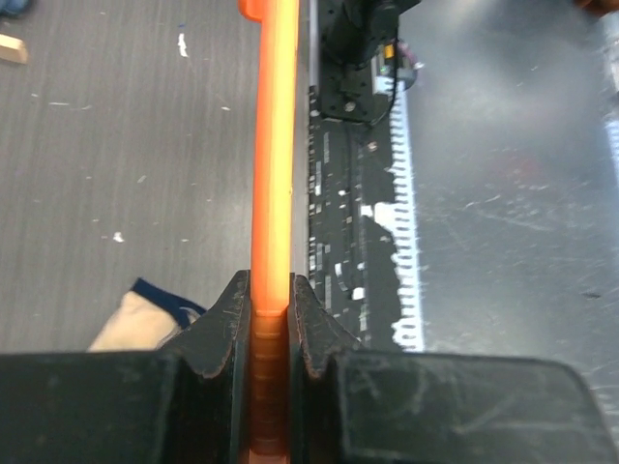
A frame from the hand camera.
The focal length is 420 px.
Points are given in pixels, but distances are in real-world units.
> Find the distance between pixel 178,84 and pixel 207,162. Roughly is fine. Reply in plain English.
I get 4 inches.
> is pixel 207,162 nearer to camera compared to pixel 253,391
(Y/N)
N
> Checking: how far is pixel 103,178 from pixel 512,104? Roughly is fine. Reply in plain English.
Straight line: 21 inches.
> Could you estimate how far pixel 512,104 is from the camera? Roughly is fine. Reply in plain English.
About 24 inches.
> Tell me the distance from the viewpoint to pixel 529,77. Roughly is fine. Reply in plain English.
Approximately 25 inches.
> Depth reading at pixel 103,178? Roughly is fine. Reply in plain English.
The depth is 16 inches.
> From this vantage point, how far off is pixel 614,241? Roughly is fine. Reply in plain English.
23 inches.
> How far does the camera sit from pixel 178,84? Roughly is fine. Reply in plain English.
I'd estimate 18 inches.
